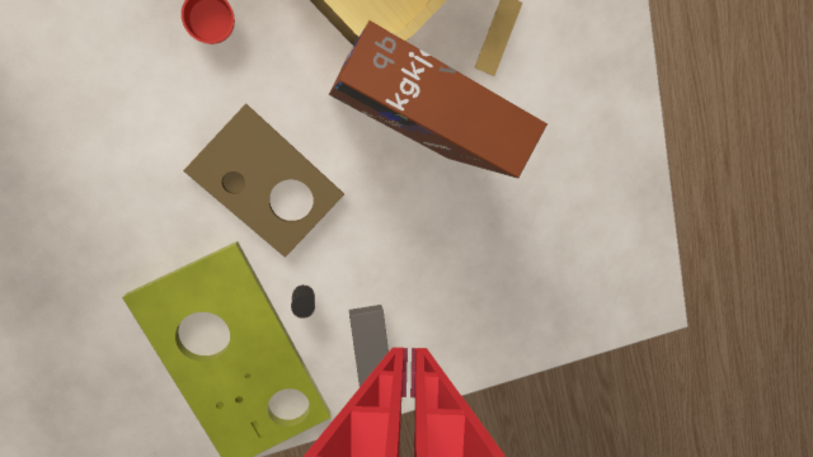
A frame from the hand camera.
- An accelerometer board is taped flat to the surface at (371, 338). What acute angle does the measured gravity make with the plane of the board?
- Around 90°
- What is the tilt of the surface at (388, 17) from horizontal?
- Around 0°
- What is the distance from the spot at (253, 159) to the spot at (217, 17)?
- Around 10.8 centimetres
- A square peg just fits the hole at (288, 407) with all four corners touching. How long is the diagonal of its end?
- Around 3.5 centimetres
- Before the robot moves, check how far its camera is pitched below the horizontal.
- Around 75°
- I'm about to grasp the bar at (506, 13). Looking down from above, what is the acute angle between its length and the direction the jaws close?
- Around 71°
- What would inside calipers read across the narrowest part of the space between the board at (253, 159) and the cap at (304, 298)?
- Around 2.9 centimetres
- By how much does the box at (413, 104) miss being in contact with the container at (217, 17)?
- Around 8.2 centimetres
